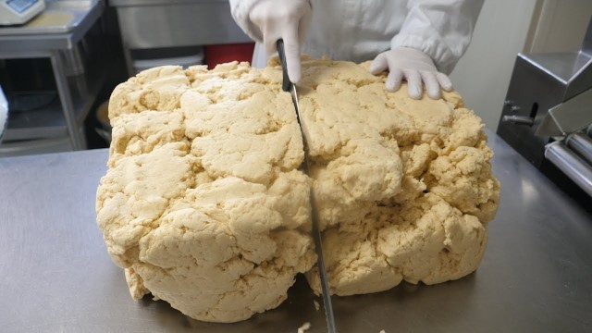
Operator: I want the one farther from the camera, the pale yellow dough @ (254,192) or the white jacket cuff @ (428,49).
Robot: white jacket cuff
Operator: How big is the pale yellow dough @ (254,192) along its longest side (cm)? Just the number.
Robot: 59.7
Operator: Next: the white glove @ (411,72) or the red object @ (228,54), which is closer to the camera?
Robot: white glove
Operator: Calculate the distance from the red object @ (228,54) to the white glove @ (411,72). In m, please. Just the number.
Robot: 0.970
